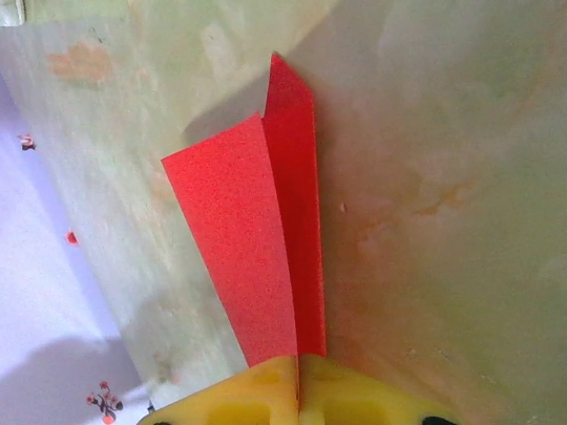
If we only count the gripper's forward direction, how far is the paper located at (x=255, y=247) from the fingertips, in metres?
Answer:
0.042
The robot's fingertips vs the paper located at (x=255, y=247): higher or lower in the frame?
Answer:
lower
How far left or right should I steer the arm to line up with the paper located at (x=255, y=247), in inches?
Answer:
0.5 left
